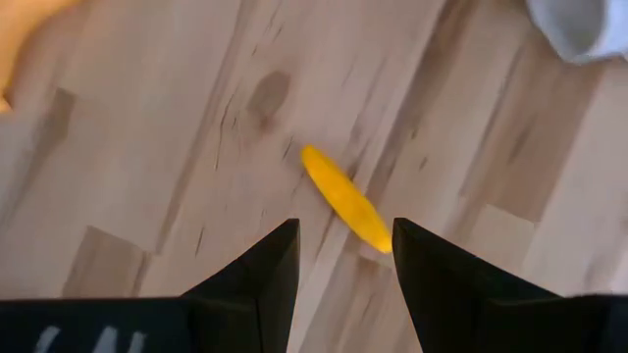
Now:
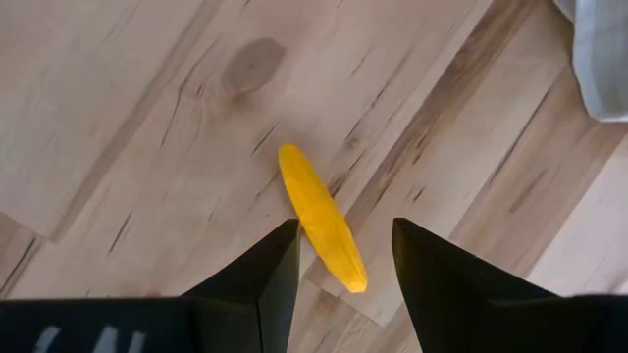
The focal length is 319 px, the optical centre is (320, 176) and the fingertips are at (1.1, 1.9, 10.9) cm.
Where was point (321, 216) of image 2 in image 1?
[345, 197]
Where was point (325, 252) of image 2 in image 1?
[356, 225]
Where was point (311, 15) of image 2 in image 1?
[305, 46]
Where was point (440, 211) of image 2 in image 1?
[445, 171]
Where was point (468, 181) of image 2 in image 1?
[464, 142]
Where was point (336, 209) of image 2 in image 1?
[356, 189]
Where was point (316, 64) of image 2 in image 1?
[315, 81]
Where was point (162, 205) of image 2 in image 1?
[225, 213]
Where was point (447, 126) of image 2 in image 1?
[434, 103]
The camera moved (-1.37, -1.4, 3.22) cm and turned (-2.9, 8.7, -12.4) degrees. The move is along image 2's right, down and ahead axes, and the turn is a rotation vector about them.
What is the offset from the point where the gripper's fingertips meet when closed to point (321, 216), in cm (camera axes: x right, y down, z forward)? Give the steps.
Match in image 1: (345, 197)
Lens distortion: small
With the camera's turn undone = (345, 197) rotated by (2.9, -8.7, 12.4) degrees = (293, 181)
Disparity in y = 181 - 216 = -35 px
Pixels from centre = 181 - 176 = 5 px
Depth = (focal length · move down - pixels from centre · move ahead) / disparity = (319 · (-1.4) - 5 · 3.22) / (-35) = (-446.6 - 16.1) / (-35) = -462.7 / (-35) = 13.2 cm
Right of the camera = (x - centre x) · depth / focal length = (321 - 320) · 13.2 / 319 = 0.0 cm
Down from the camera = (y - centre y) · depth / focal length = (216 - 176) · 13.2 / 319 = 1.7 cm
From the fingertips = (right, down, depth) - fingertips = (0.0, 1.7, 13.2) - (1.1, 1.9, 10.9) = (-1.1, -0.2, 2.3) cm
Between the fingers? no
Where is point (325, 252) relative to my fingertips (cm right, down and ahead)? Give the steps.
Match in image 1: (356, 225)
Lens distortion: small
With the camera's turn undone = (356, 225) rotated by (2.9, -8.7, 12.4) degrees = (298, 210)
Disparity in y = 210 - 252 = -42 px
Pixels from centre = 210 - 176 = 34 px
Depth = (focal length · move down - pixels from centre · move ahead) / disparity = (319 · (-1.4) - 34 · 3.22) / (-42) = (-446.6 - 109.48) / (-42) = -556.08 / (-42) = 13.2 cm
Right of the camera = (x - centre x) · depth / focal length = (325 - 320) · 13.2 / 319 = 0.2 cm
Down from the camera = (y - centre y) · depth / focal length = (252 - 176) · 13.2 / 319 = 3.1 cm
From the fingertips = (right, down, depth) - fingertips = (0.2, 3.1, 13.2) - (1.1, 1.9, 10.9) = (-0.9, 1.2, 2.3) cm
Between the fingers? no
